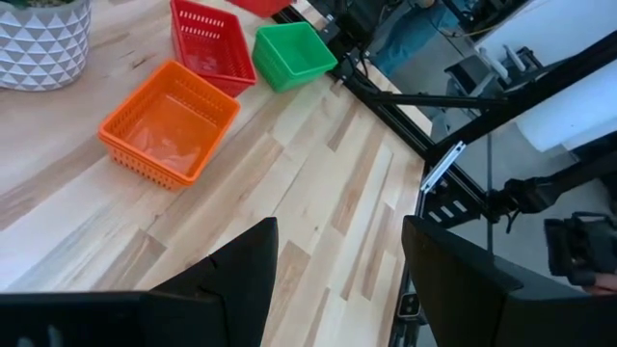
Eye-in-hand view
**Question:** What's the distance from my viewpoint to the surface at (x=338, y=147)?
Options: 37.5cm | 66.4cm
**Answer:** 66.4cm

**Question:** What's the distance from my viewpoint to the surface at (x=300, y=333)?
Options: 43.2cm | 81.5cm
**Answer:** 43.2cm

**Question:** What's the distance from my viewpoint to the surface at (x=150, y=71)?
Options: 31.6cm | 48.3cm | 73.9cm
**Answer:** 48.3cm

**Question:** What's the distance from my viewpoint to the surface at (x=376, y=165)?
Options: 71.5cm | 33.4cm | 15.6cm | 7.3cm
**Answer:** 71.5cm

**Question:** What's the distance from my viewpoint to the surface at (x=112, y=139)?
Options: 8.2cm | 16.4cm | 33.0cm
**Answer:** 33.0cm

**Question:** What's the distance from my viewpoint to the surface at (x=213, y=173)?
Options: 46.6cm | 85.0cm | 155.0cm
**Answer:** 46.6cm

